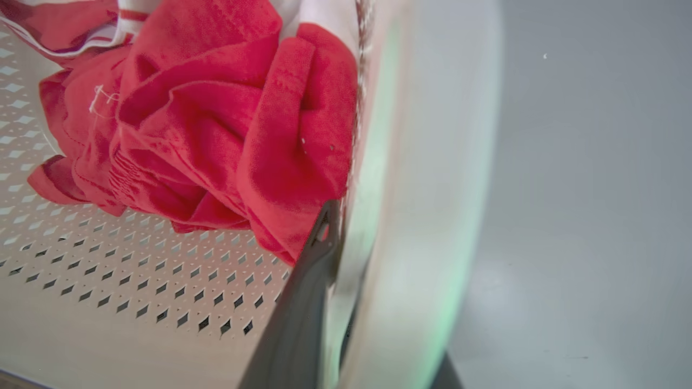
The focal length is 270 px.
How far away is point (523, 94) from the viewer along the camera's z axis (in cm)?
25.2

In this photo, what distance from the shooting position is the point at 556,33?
234 millimetres

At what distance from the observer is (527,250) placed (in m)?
0.227

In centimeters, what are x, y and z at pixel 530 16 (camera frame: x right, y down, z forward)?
(16.4, -15.3, 22.9)

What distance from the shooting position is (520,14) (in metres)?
0.229

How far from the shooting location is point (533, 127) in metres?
0.255

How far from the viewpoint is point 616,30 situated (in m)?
0.228

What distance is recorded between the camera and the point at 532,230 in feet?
0.746

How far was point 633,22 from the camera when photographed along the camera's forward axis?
223mm

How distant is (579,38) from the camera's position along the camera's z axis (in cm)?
23.3
